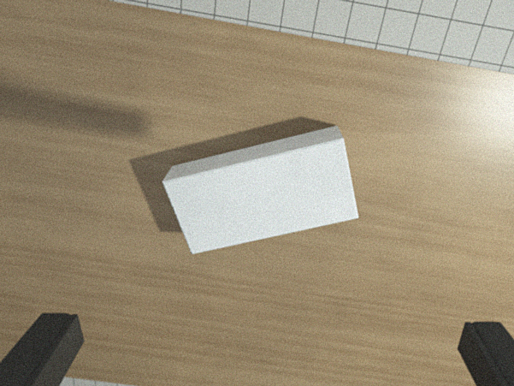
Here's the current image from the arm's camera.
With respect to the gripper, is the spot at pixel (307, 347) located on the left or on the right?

Right.

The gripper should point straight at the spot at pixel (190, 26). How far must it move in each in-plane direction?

42 mm left, 73 mm up.

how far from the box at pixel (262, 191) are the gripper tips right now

Around 110 mm.

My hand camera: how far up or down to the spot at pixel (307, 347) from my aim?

142 mm down.

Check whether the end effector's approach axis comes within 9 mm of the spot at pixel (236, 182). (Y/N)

N.

